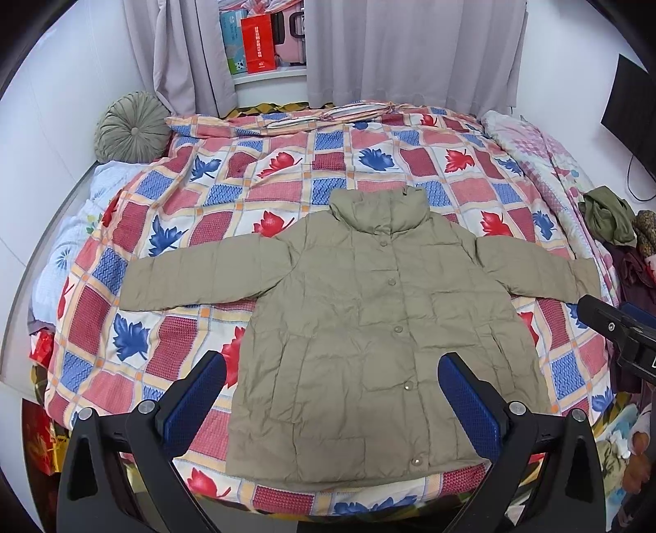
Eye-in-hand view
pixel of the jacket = (369, 328)
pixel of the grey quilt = Can't see any grey quilt
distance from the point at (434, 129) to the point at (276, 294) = 0.86 meters
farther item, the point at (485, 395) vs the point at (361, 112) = The point at (361, 112)
